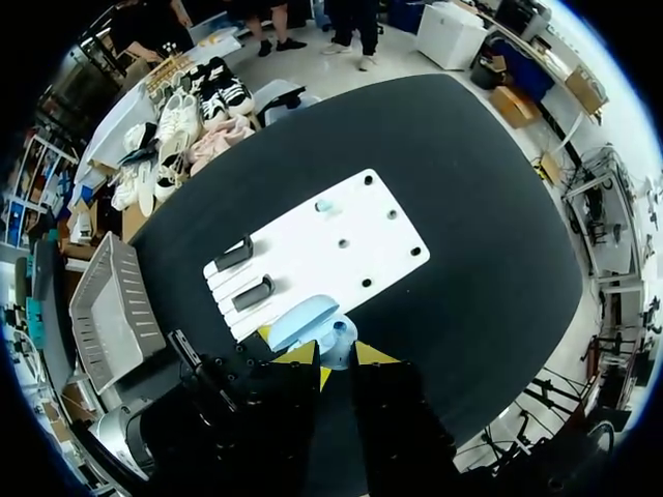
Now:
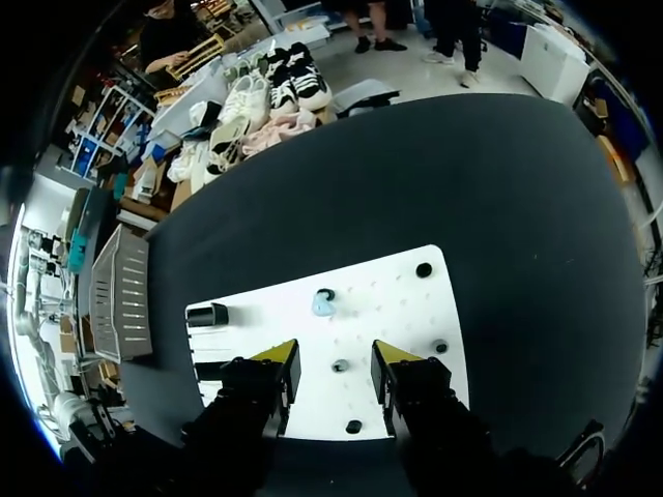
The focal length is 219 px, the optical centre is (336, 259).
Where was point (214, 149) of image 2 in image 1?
[164, 163]
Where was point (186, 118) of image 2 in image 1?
[121, 145]
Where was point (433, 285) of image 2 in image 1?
[376, 187]
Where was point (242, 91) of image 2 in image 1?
[175, 109]
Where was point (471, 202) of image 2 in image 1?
[383, 145]
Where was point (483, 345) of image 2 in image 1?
[417, 213]
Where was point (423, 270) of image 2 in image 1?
[367, 181]
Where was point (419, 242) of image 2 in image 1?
[360, 170]
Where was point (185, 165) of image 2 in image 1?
[130, 189]
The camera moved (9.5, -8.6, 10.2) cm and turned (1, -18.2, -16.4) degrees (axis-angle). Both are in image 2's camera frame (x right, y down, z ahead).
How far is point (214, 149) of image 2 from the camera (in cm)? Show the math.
Match in image 1: (164, 163)
Lens distortion: too large to triangulate
Depth by eye ≈ 50.7 cm
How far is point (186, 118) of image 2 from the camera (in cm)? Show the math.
Match in image 1: (121, 145)
Lens distortion: too large to triangulate
Depth by eye ≈ 66.5 cm
